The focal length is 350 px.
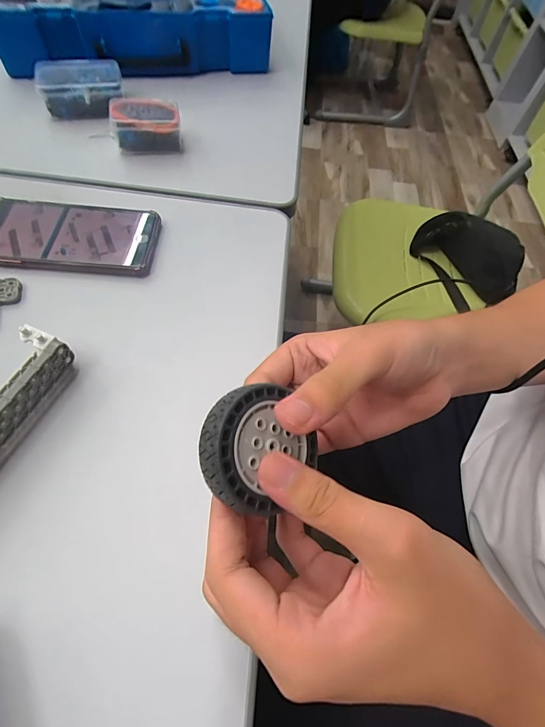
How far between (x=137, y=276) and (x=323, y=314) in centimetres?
82.0

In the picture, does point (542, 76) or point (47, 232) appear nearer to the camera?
point (47, 232)

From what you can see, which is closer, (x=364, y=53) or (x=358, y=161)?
(x=358, y=161)

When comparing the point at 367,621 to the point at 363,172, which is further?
the point at 363,172

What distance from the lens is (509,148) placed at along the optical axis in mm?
1461

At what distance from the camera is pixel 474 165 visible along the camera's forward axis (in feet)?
4.843

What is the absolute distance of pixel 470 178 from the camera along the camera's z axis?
4.741ft

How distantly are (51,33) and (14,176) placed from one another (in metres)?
0.221

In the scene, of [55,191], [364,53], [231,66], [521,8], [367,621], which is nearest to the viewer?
[367,621]

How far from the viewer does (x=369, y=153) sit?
57.89 inches

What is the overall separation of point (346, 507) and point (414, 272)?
702 millimetres

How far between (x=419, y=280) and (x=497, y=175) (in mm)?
1141

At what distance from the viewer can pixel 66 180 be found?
14.43 inches

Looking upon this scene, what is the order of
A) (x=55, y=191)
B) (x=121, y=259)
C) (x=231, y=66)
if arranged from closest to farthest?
(x=121, y=259) < (x=55, y=191) < (x=231, y=66)

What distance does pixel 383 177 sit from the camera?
1406 millimetres

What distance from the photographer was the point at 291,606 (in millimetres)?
141

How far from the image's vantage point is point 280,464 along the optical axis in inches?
6.26

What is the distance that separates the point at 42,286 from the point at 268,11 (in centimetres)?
49.1

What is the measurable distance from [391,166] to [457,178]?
273mm

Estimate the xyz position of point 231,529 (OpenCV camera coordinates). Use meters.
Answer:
(-0.019, 0.077, 0.160)

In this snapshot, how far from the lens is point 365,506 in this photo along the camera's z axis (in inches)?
5.73

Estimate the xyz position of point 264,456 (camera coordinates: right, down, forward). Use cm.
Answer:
(-0.4, 4.3, 16.1)

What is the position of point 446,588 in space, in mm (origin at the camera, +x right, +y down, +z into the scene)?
(65, 84, 129)
